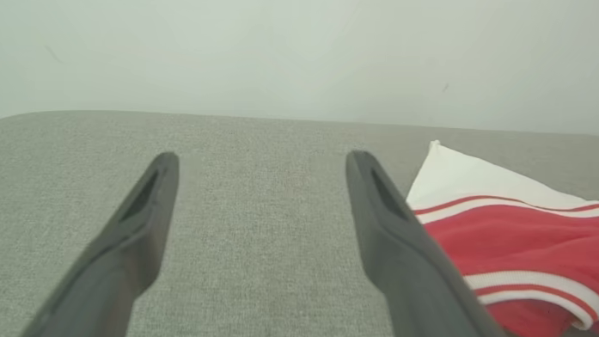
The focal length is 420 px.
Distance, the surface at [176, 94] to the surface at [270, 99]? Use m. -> 0.145 meters.
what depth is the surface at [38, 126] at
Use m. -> 0.416 meters.
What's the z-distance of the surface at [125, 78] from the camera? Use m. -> 0.603 meters.
